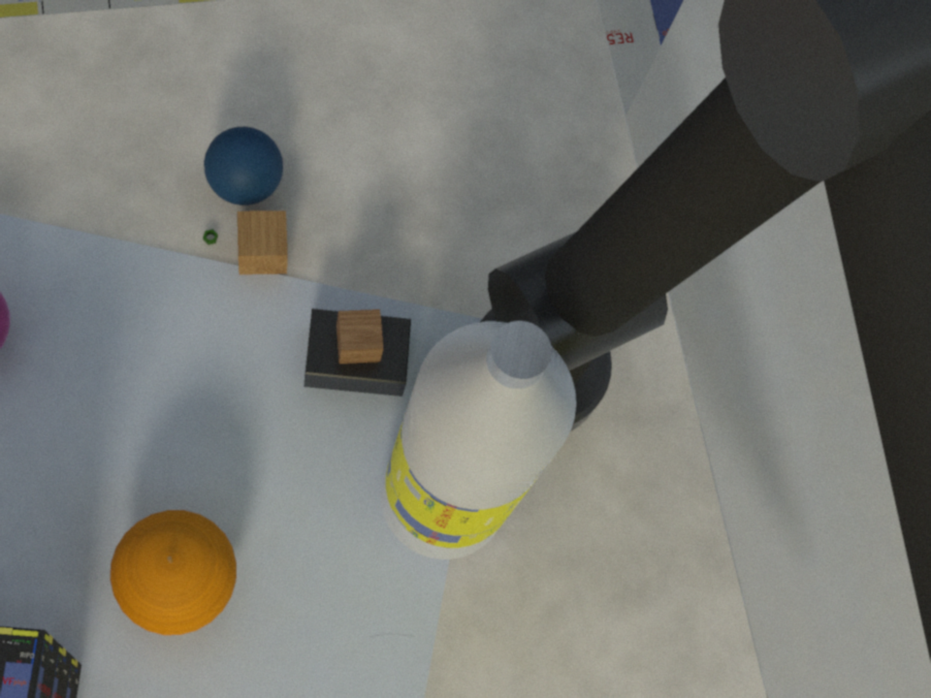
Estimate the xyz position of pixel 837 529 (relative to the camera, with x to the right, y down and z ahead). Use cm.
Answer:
(28.4, 13.8, 105.5)

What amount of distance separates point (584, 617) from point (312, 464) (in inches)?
8.45

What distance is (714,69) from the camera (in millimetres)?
1175

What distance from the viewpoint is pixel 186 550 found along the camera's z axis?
2.808ft

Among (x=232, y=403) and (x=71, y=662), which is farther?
(x=232, y=403)

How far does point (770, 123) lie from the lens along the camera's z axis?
50.1cm

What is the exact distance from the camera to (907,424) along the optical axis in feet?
1.668

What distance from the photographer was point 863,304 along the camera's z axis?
19.89 inches

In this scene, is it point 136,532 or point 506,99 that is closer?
point 136,532

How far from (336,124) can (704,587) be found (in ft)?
1.435

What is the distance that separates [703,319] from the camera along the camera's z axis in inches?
50.21

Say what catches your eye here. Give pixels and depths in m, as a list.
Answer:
- ball [243, 166]: 0.969 m
- cube [262, 242]: 0.971 m

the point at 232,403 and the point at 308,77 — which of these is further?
the point at 308,77

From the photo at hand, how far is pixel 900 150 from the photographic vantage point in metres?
0.473

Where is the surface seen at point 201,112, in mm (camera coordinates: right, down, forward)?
(-198, -177, 1037)

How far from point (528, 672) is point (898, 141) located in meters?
0.554

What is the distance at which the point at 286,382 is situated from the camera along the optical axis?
975mm

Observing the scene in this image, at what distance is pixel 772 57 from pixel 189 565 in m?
0.519
